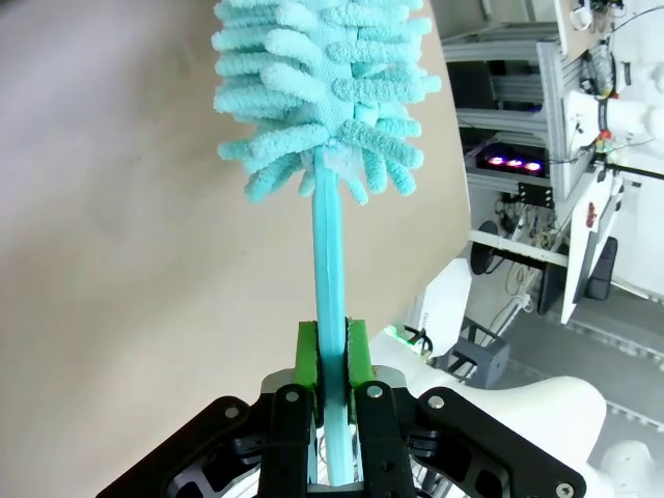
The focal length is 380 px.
The z-distance from the camera to the surface at (x=448, y=55) is 125.9 centimetres.
Taking the surface at (x=66, y=87) as the reference, the surface at (x=644, y=277) is farther away by 240.4 centimetres.
From the viewpoint of this photo, the surface at (x=144, y=382) is 24.5 centimetres away.
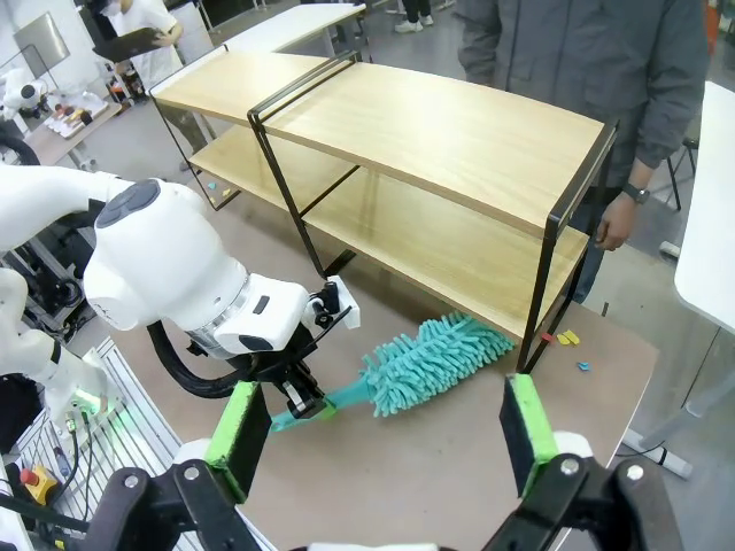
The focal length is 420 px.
The z-distance from the camera to the surface at (x=694, y=63) is 42.1 centimetres.
Taking the surface at (x=240, y=139) as the reference, the surface at (x=160, y=137) is farther away by 236.3 centimetres.
From the viewpoint of this photo, the surface at (x=539, y=155) is 37.7 centimetres away.
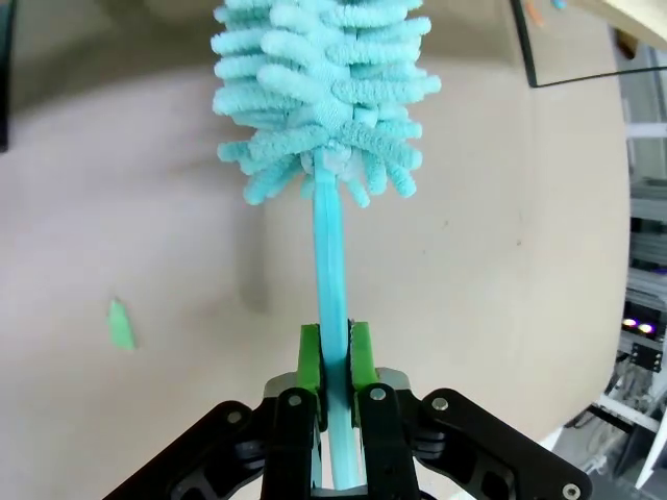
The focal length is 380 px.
The z-distance from the camera to the surface at (x=549, y=418) is 37.2 centimetres.
Taking the surface at (x=85, y=431) as the reference, the surface at (x=626, y=257) is farther away by 18.1 centimetres.
From the viewpoint of this photo, the surface at (x=321, y=370) is 12.5 centimetres away.
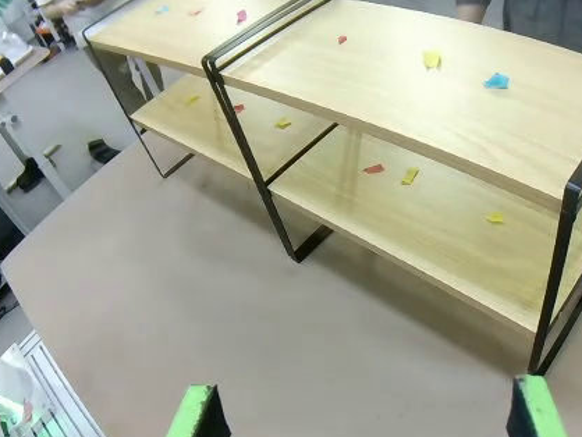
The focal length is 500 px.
The z-distance from the camera to the surface at (x=379, y=46) is 50.0 centimetres.
Taking the surface at (x=300, y=18) as the reference, the surface at (x=139, y=189) is farther away by 44.5 centimetres.
From the viewpoint of this photo, the surface at (x=421, y=272) is 52.2 centimetres away.
